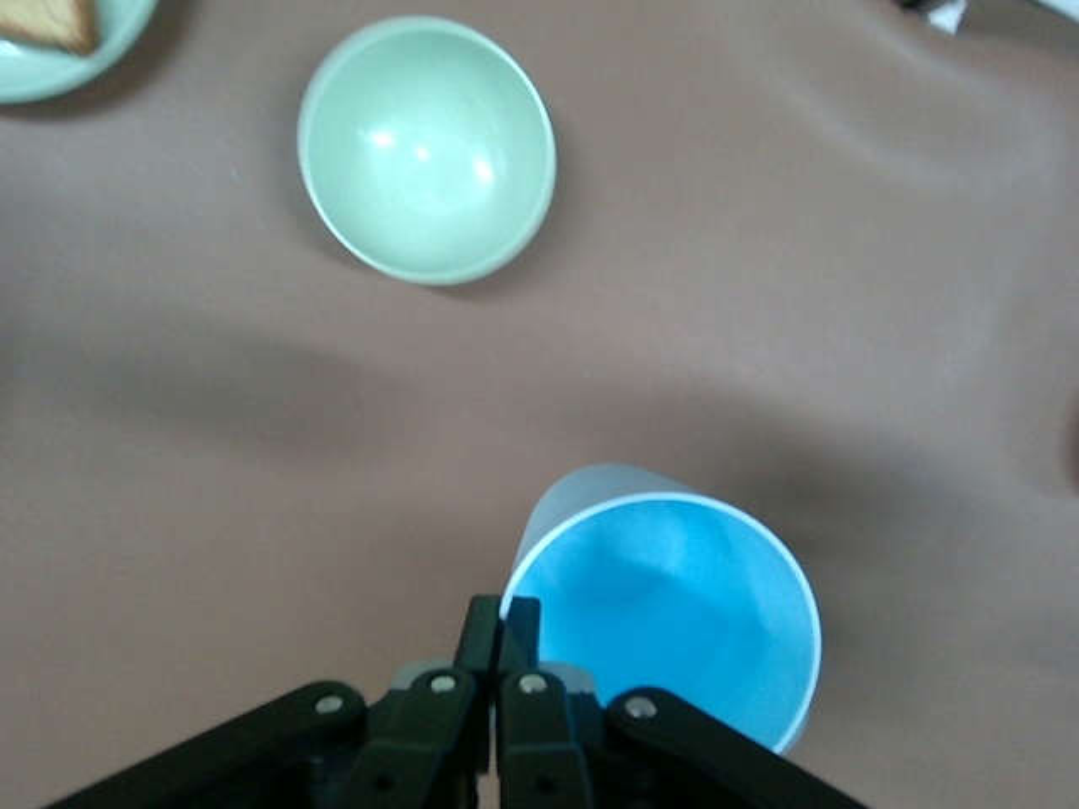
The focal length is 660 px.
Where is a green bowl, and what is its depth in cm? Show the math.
Location: (425, 127)
Opposite edges: (299, 150), (553, 150)
Size in pixels = 553 − 299 = 254 px
True size ≈ 13.5 cm
Distance from the camera = focal length × true size / size in pixels = 660 × 13.5 / 254 = 35.1 cm
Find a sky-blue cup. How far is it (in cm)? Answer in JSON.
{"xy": [668, 590], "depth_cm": 21.7}
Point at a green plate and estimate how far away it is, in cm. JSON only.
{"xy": [36, 75], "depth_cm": 35.3}
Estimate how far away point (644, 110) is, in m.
0.414
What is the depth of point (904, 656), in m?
0.522
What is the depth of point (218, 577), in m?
0.428
